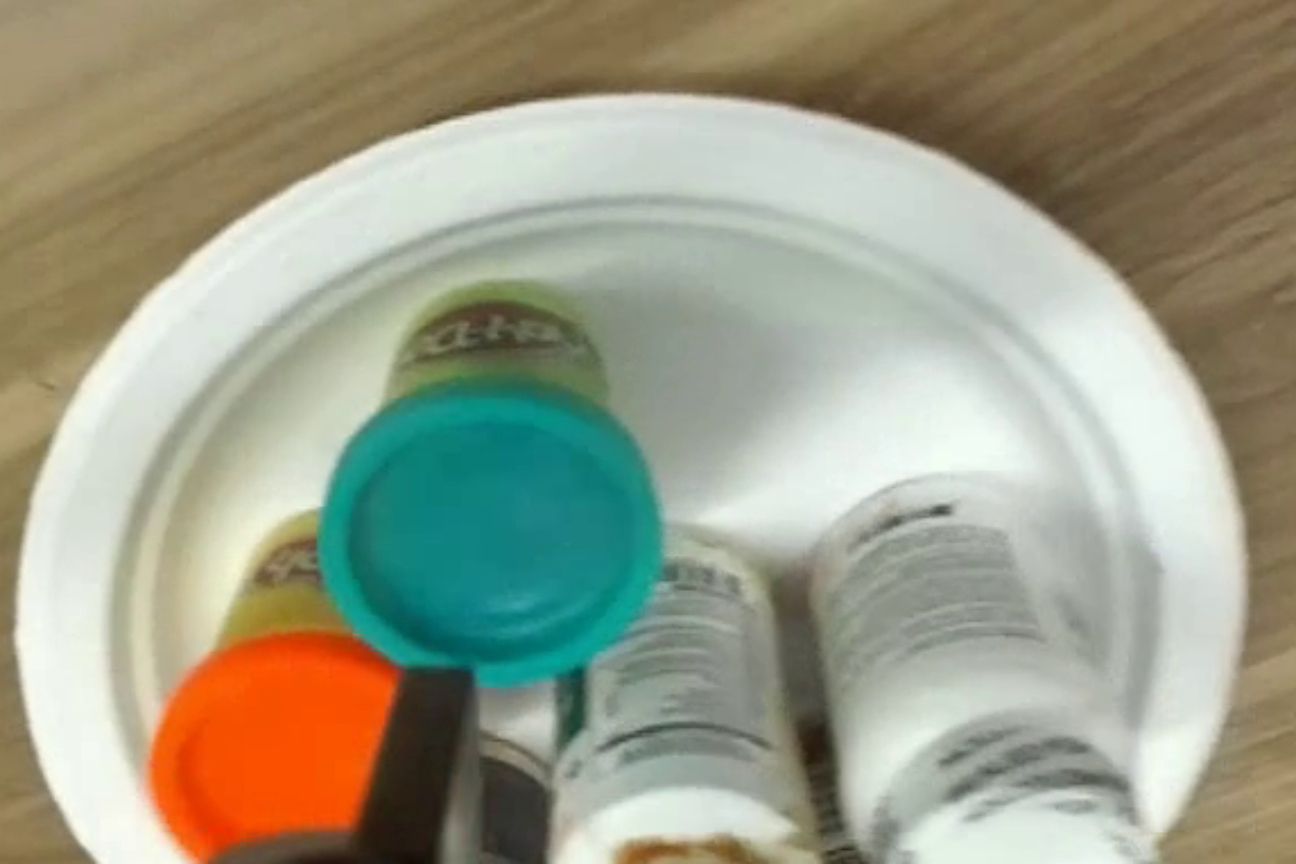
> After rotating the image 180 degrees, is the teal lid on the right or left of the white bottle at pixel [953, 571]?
right
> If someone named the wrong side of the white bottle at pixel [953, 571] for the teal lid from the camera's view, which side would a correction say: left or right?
left
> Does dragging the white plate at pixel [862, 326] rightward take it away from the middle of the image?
yes
